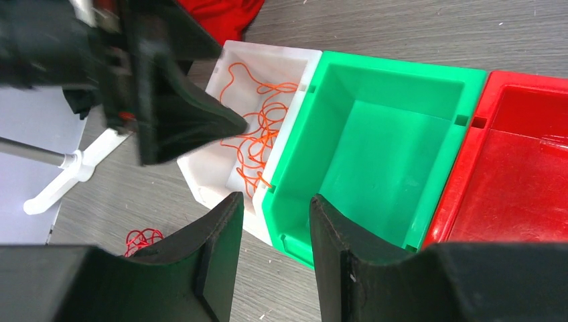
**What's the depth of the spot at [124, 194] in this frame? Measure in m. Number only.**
0.477

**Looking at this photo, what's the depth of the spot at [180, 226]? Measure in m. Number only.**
0.396

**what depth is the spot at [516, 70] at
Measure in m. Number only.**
0.238

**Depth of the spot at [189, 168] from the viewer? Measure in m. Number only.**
0.307

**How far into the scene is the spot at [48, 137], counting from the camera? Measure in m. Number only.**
0.619

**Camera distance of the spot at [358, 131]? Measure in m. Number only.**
0.293

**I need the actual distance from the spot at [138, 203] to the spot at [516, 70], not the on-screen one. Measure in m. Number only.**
0.491

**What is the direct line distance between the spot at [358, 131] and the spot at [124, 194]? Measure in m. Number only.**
0.392

